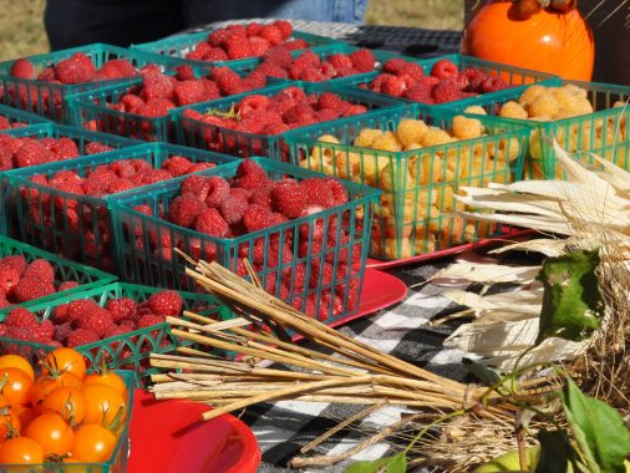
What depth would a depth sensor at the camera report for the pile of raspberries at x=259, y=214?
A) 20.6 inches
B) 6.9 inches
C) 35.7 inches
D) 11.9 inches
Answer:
C) 35.7 inches
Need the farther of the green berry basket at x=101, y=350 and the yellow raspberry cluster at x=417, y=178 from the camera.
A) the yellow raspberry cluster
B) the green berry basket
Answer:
A) the yellow raspberry cluster
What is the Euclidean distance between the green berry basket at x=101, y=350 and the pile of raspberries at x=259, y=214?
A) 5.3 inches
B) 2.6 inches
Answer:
A) 5.3 inches
